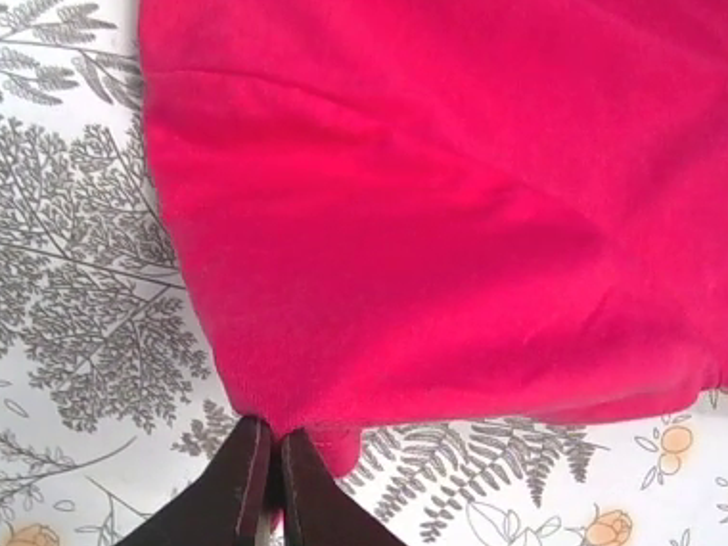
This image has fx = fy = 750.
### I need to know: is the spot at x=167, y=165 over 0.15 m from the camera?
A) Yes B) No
A

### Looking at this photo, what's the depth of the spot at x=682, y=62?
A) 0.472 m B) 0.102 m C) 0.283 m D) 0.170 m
C

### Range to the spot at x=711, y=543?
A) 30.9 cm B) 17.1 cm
A

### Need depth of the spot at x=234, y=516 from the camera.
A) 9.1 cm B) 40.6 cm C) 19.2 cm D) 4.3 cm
A

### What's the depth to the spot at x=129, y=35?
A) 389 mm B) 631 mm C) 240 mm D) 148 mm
C

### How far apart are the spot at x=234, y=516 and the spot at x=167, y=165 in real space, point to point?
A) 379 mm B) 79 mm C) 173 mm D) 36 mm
C

